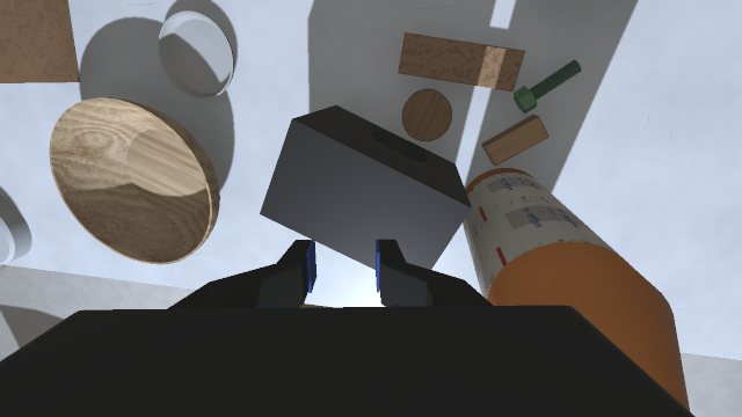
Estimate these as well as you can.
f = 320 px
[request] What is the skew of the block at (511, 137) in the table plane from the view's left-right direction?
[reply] ~34°
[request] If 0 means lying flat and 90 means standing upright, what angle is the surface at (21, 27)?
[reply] ~90°
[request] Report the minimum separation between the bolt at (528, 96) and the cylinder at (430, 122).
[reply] ~5 cm
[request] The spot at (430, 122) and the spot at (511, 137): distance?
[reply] ~6 cm
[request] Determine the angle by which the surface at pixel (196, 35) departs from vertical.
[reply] ~90°
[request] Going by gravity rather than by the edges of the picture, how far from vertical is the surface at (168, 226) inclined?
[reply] ~46°
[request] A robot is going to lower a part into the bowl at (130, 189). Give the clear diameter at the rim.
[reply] ~14 cm
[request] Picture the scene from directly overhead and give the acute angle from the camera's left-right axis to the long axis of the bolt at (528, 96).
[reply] ~37°
